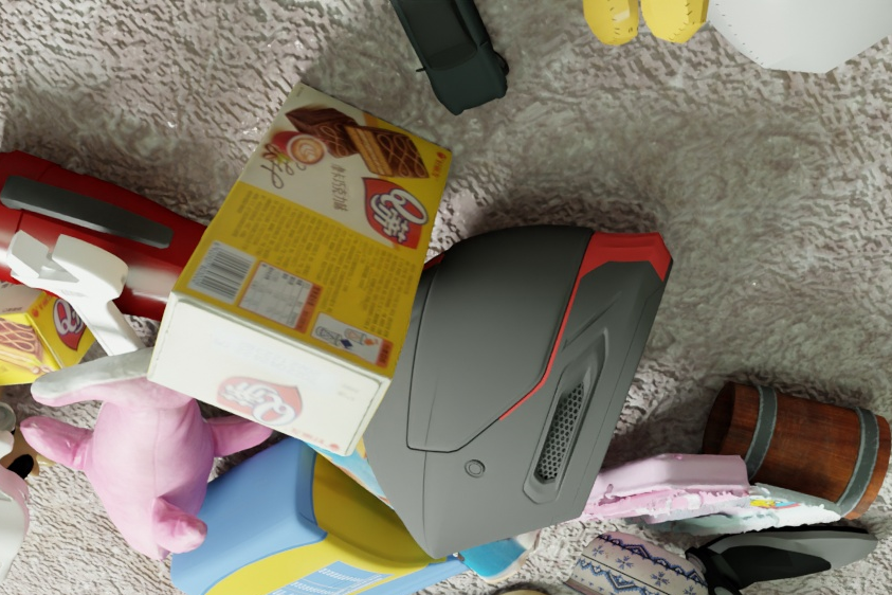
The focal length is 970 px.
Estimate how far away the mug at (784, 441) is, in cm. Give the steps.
Endpoints: (707, 418), (885, 474)
Physical size ≈ 13.9 cm
Size in pixels = sqrt((885 - 707)^2 + (474 - 418)^2) = 187 px
Distance from the camera = focal length * physical size / size in pixels = 970 * 13.9 / 187 = 72.1 cm
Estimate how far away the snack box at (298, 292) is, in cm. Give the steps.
Endpoints: (366, 111), (239, 417)
Physical size ≈ 18.5 cm
Size in pixels = sqrt((366 - 239)^2 + (417 - 111)^2) = 331 px
Distance from the camera = focal length * physical size / size in pixels = 970 * 18.5 / 331 = 54.2 cm
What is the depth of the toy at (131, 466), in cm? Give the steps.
Endpoints: (34, 382), (204, 498)
Physical size ≈ 15.4 cm
Size in pixels = sqrt((204 - 34)^2 + (498 - 382)^2) = 206 px
Distance from the camera = focal length * physical size / size in pixels = 970 * 15.4 / 206 = 72.5 cm
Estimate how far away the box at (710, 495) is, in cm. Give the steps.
Endpoints: (580, 516), (841, 516)
Physical size ≈ 19.3 cm
Size in pixels = 841 - 580 = 261 px
Distance from the camera = focal length * physical size / size in pixels = 970 * 19.3 / 261 = 71.7 cm
